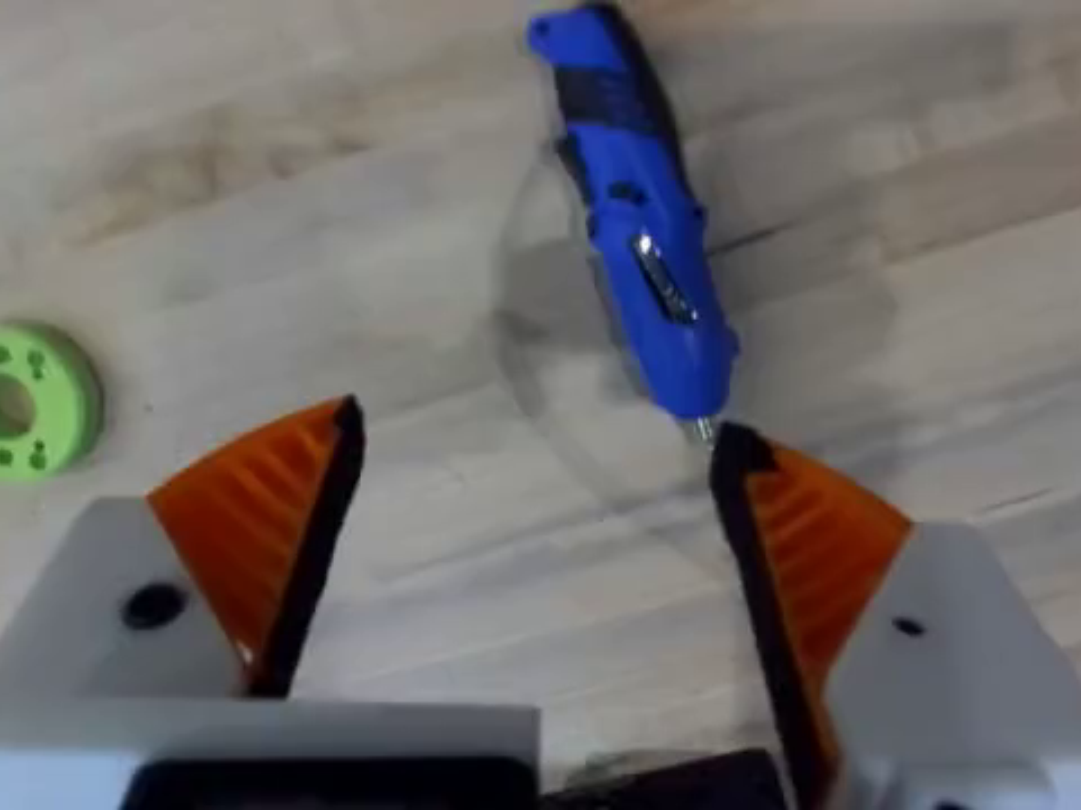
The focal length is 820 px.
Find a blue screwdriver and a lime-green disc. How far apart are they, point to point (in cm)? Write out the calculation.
Blue screwdriver: pixel (620, 156), depth ~ 37.2 cm
Lime-green disc: pixel (14, 401), depth ~ 45.7 cm
Gap in the image plane ~ 34.5 cm
Depth gap = 45.7 - 37.2 = 8.5 cm
Total distance = sqrt(gap in the image plane**2 + depth gap**2) = sqrt(34.5**2 + 8.5**2) = 35.5 cm
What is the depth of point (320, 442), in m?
0.19
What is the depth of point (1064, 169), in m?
0.39
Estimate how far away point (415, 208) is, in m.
0.42
